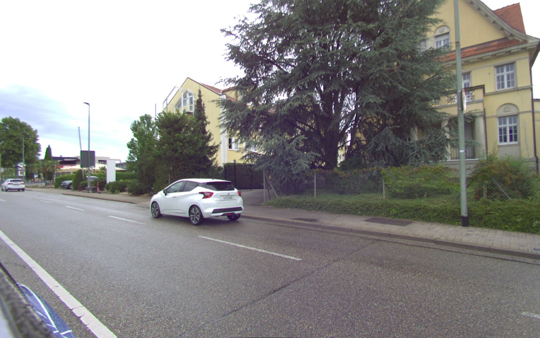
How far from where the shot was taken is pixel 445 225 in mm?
7814

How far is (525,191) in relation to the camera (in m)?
7.72

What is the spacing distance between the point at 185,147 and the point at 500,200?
1664cm

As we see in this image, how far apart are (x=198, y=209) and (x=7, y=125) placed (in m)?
95.6

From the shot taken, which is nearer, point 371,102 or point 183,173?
point 371,102

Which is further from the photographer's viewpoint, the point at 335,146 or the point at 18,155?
the point at 18,155

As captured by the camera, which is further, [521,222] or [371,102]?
[371,102]

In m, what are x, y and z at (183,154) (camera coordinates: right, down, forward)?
(-5.61, -0.88, 19.11)

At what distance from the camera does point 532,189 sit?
25.7ft

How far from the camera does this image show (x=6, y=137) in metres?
74.4

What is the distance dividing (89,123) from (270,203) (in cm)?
2491

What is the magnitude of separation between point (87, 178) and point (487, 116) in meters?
38.1

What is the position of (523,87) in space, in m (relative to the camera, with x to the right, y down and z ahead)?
(15.70, -4.78, 17.12)

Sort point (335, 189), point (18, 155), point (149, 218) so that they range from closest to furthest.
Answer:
point (149, 218) → point (335, 189) → point (18, 155)

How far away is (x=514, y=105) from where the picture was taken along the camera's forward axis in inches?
688

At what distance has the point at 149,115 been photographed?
46078 millimetres

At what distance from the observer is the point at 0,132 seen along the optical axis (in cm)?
7362

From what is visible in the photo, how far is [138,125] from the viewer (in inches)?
1842

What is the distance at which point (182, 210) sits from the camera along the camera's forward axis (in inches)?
356

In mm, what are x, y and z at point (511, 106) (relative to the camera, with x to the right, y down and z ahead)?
(15377, -3727, 17554)

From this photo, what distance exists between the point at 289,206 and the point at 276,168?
5.53 feet

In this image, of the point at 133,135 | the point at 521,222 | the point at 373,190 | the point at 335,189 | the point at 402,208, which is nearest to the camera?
the point at 521,222

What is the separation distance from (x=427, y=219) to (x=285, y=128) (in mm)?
7010
